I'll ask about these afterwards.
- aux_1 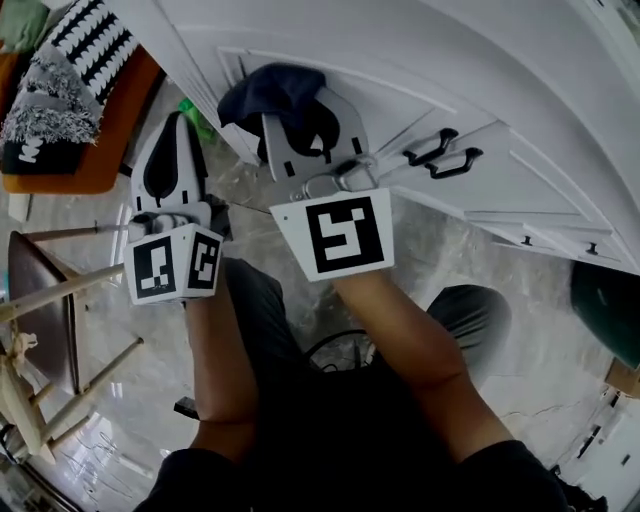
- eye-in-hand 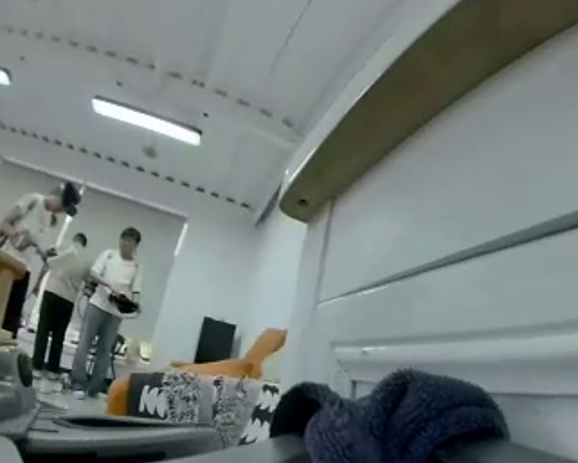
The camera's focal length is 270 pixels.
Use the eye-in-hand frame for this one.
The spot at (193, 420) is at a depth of 421 mm.
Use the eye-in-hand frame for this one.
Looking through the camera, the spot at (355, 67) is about 1979 mm away.
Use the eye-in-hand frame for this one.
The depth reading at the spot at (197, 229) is 4115 mm.
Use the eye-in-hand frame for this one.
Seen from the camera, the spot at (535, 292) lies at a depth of 54 mm.
